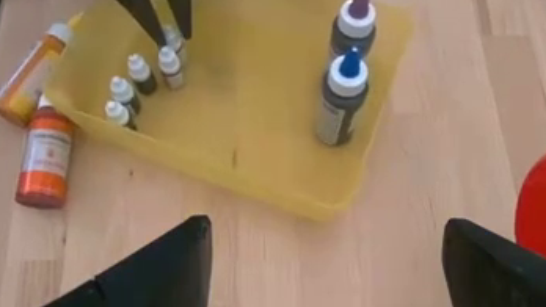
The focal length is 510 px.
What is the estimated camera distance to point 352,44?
0.397m

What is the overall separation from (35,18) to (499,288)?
1.729ft

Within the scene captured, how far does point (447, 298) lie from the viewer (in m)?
0.390

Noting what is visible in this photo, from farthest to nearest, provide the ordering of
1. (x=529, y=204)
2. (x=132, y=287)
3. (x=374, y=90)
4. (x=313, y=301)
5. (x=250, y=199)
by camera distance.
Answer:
(x=374, y=90) > (x=250, y=199) > (x=313, y=301) > (x=529, y=204) > (x=132, y=287)

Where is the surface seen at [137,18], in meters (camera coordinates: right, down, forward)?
(-0.108, -0.108, 0.410)

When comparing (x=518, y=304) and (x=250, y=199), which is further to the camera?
(x=250, y=199)

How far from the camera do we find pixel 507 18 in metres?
0.498

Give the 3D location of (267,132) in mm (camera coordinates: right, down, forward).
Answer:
(-4, -19, 449)

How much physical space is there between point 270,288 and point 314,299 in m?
0.035

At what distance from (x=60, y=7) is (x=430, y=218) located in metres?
0.407

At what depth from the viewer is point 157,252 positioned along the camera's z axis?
0.086 meters

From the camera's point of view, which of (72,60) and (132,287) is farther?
(72,60)

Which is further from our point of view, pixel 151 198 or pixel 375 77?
pixel 375 77

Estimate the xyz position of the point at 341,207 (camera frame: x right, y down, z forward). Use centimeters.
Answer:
(5.2, 4.1, 38.6)

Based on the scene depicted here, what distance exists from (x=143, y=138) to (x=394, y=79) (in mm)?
223

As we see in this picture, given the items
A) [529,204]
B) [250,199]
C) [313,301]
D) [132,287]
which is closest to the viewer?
[132,287]

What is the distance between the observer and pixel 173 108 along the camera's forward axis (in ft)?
1.507

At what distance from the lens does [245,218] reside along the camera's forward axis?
1.369ft

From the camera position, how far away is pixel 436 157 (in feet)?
1.438

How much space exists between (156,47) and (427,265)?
0.310 m

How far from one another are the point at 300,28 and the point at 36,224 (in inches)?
11.41

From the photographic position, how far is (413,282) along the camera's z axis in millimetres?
395

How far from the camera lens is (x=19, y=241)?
41.2 centimetres
